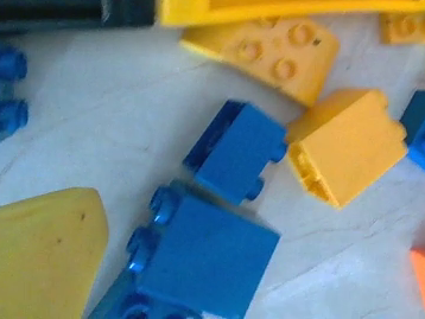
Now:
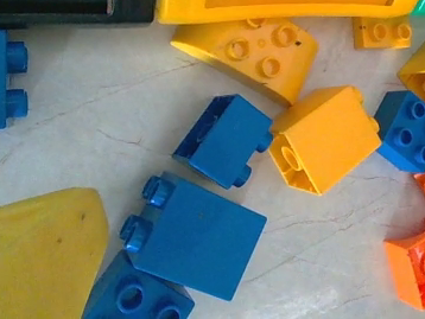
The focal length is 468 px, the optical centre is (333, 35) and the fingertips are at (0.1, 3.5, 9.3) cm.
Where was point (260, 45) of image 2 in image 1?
[275, 46]
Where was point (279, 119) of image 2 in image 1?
[295, 125]
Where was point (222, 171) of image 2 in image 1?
[232, 185]
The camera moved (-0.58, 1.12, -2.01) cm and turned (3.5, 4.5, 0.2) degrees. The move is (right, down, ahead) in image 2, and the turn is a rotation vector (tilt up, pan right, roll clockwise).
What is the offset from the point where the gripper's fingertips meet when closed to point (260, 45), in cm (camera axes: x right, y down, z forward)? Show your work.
Match in image 1: (275, 46)
Lens distortion: small
Corrected for the turn = (275, 46) rotated by (-3.5, -4.5, -0.2) degrees = (237, 75)
Disparity in y = 75 - 45 = 30 px
Pixels from centre = 75 - 35 = 40 px
Depth = (focal length · move down - pixels from centre · move ahead) / disparity = (468 · 1.12 - 40 · (-2.01)) / 30 = (524.16 - (-80.4)) / 30 = 604.56 / 30 = 20.2 cm
Right of the camera = (x - centre x) · depth / focal length = (260 - 333) · 20.2 / 468 = -3.2 cm
Down from the camera = (y - centre y) · depth / focal length = (45 - 35) · 20.2 / 468 = 0.4 cm
From the fingertips = (right, down, depth) - fingertips = (-3.2, 0.4, 20.2) - (0.1, 3.5, 9.3) = (-3.3, -3.1, 10.9) cm
Would closing now pinch that exact spot? no
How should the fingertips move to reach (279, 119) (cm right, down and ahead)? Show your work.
Match in image 1: (295, 125)
Lens distortion: small
Corrected for the turn = (295, 125) rotated by (-3.5, -4.5, -0.2) degrees = (257, 156)
Disparity in y = 156 - 119 = 37 px
Pixels from centre = 156 - 35 = 121 px
Depth = (focal length · move down - pixels from centre · move ahead) / disparity = (468 · 1.12 - 121 · (-2.01)) / 37 = (524.16 - (-243.21)) / 37 = 767.37 / 37 = 20.7 cm
Right of the camera = (x - centre x) · depth / focal length = (279 - 333) · 20.7 / 468 = -2.4 cm
Down from the camera = (y - centre y) · depth / focal length = (119 - 35) · 20.7 / 468 = 3.7 cm
From the fingertips = (right, down, depth) - fingertips = (-2.4, 3.7, 20.7) - (0.1, 3.5, 9.3) = (-2.5, 0.2, 11.4) cm
Would closing now pinch that exact spot? no
